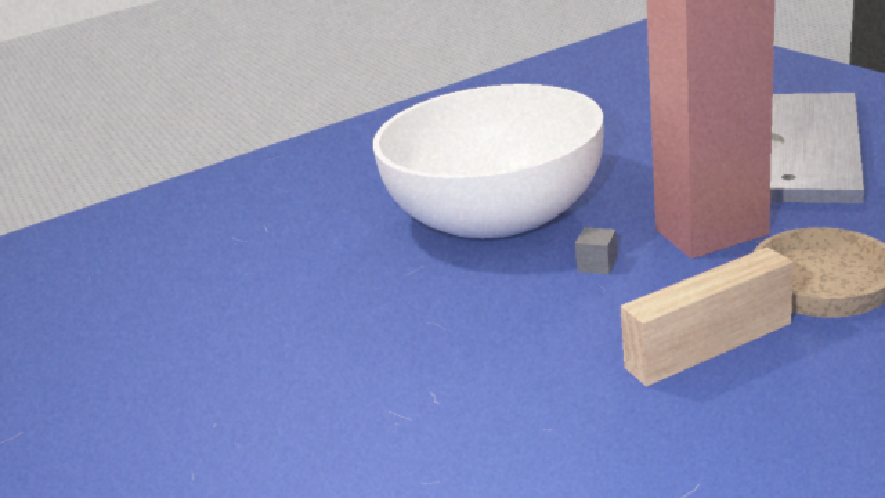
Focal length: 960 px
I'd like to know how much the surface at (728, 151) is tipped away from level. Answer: 90°
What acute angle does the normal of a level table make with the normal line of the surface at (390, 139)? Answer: 87°
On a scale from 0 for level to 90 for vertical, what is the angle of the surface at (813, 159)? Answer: 0°
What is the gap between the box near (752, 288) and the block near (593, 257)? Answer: 9 centimetres
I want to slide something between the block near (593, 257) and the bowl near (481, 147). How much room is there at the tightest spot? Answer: 2 centimetres
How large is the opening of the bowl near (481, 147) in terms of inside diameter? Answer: 16 centimetres
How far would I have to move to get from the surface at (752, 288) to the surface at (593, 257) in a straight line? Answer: 13 centimetres
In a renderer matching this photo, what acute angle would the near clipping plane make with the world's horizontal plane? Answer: 61°
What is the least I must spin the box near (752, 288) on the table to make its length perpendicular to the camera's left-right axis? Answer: 70°
